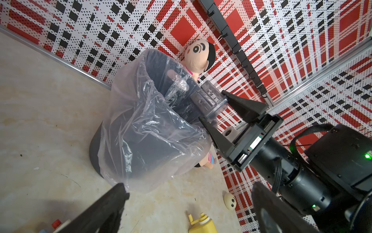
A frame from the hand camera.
> how far left-right is the dark bin located at (x=153, y=124) relative to the hand
(in cm) Roughly is fine. Reply in plain English.
5 cm left.
> What's the approach distance from the fingertips to the dark bin located at (x=153, y=124) in cm? Roughly is fine. Reply in plain English.
Approx. 10 cm.
